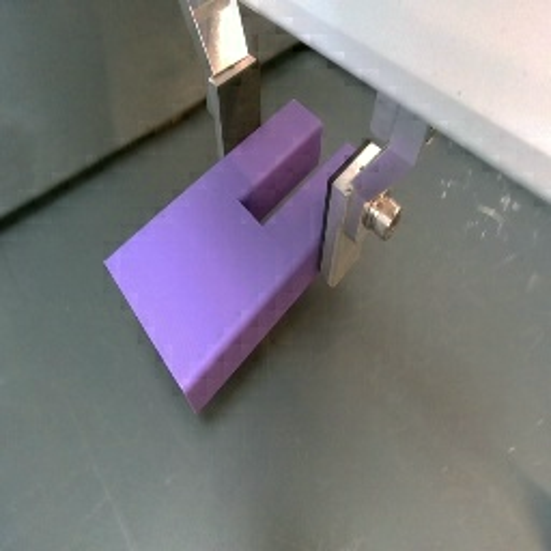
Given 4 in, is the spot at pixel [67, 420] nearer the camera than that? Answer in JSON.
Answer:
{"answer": false}
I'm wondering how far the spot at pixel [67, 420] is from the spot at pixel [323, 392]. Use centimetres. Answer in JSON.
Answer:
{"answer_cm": 10.2}
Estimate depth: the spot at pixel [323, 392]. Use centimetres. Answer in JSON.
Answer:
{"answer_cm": 13.7}
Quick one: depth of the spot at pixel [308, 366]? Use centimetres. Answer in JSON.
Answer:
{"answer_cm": 14.3}
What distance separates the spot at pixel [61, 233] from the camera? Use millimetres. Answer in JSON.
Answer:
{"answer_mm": 181}
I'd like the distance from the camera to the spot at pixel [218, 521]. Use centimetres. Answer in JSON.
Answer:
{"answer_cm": 11.4}
